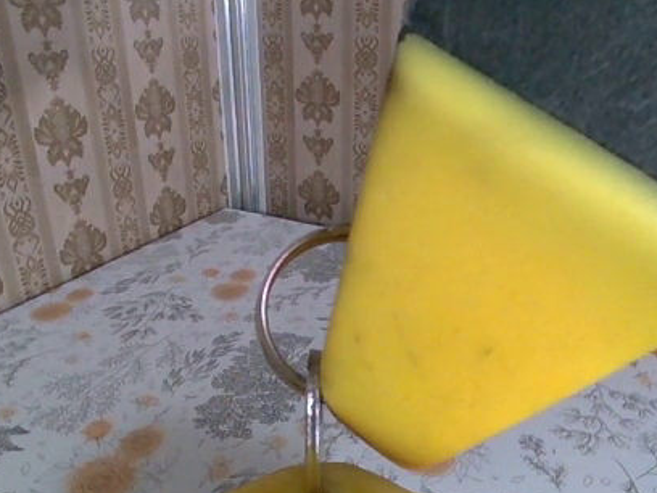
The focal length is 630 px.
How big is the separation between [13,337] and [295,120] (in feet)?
1.542

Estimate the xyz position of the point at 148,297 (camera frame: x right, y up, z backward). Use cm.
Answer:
(-19.0, -5.4, -65.4)

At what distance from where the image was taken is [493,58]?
51 mm

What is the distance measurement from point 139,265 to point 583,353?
721 mm

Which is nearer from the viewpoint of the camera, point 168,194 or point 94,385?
point 94,385

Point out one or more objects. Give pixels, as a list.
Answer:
- key (313, 440)

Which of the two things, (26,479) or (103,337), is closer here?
(26,479)

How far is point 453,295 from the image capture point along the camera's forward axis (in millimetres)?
55

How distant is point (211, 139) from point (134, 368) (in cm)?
43.4

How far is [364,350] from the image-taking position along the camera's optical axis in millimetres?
62

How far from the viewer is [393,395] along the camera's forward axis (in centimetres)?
6.2

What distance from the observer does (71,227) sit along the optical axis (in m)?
0.697

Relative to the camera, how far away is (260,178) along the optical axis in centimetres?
93.1

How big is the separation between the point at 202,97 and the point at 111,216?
0.215 metres

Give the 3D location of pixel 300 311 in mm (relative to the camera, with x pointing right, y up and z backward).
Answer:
(-29, -65, -623)

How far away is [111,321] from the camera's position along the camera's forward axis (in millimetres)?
606

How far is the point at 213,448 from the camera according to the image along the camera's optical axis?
0.437m

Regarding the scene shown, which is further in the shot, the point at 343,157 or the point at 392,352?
the point at 343,157
